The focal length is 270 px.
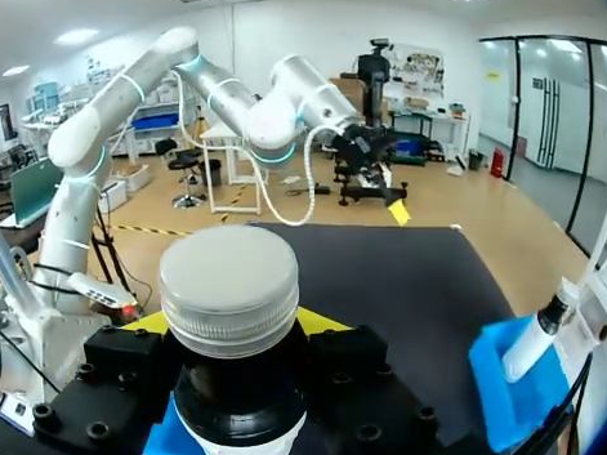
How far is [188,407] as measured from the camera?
0.279 ft

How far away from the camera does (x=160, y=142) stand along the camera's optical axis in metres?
2.260

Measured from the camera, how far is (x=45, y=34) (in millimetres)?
1836

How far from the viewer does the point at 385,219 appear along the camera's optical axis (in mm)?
2409

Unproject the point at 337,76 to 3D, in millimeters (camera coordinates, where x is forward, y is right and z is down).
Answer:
(3736, 611, -2285)

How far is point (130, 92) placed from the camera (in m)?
0.463

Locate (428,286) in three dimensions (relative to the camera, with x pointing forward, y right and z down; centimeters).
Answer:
(57.6, 29.4, 13.7)

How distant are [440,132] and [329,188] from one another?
265.8 centimetres

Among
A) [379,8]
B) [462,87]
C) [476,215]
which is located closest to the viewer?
[476,215]

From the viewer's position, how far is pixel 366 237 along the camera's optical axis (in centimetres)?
74.0

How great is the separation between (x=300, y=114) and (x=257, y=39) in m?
4.005

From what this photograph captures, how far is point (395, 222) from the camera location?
2.351 meters

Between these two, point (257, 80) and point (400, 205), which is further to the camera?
point (257, 80)

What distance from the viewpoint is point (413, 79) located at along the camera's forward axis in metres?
3.718

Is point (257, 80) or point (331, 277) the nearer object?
point (331, 277)

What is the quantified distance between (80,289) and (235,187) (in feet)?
8.351

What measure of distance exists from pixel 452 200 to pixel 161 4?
4626mm

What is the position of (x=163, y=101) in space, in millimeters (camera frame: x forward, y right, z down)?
(3482, -2103, -1972)

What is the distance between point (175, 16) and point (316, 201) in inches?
149.11

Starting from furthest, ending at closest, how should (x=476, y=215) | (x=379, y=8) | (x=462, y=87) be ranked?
(x=462, y=87), (x=379, y=8), (x=476, y=215)

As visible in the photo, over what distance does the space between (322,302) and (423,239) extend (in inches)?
15.26

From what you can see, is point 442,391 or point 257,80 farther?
point 257,80

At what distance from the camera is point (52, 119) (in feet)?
5.603
